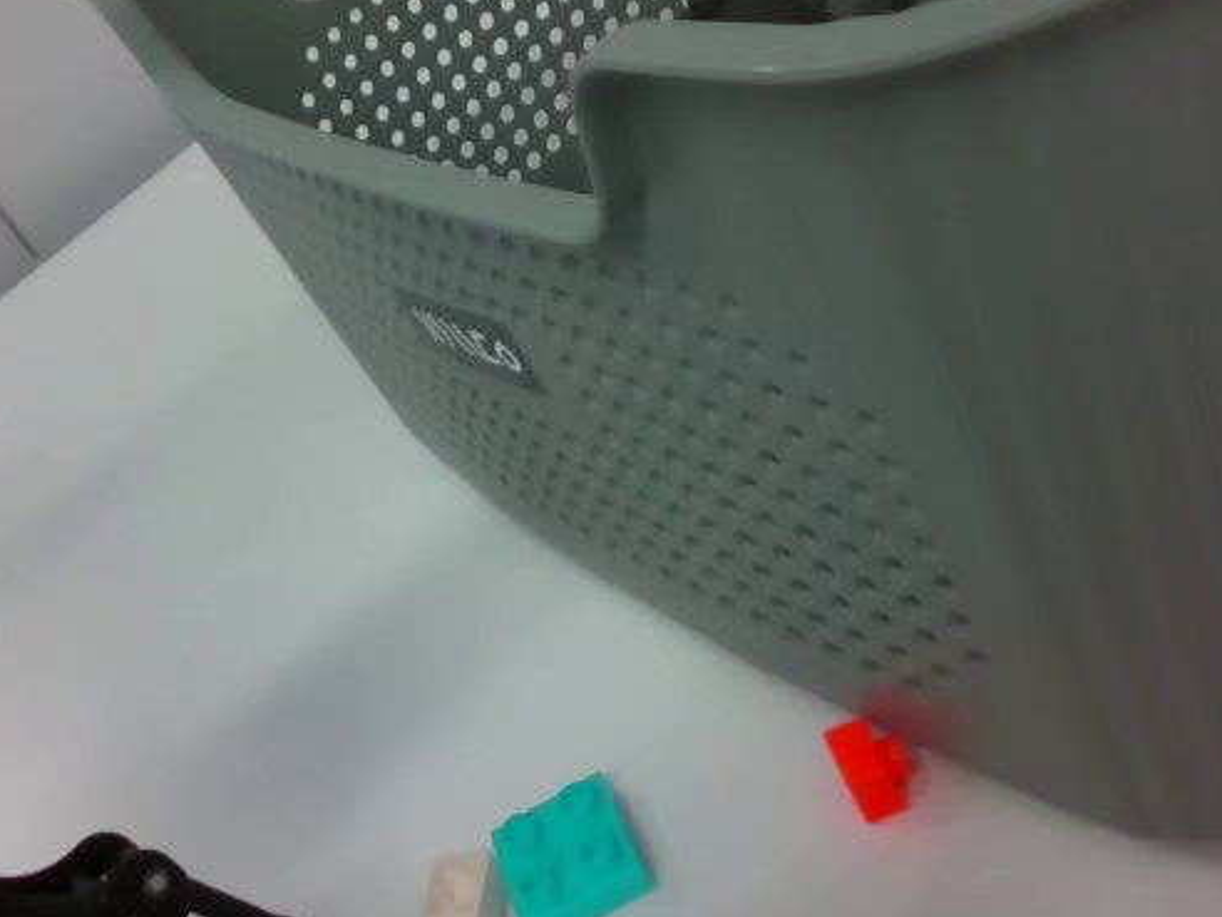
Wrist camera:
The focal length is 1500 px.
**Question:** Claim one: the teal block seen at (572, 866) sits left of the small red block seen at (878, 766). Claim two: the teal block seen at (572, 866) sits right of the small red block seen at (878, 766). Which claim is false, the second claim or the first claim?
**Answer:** the second claim

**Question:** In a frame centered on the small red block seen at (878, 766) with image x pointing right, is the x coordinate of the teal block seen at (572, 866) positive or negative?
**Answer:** negative

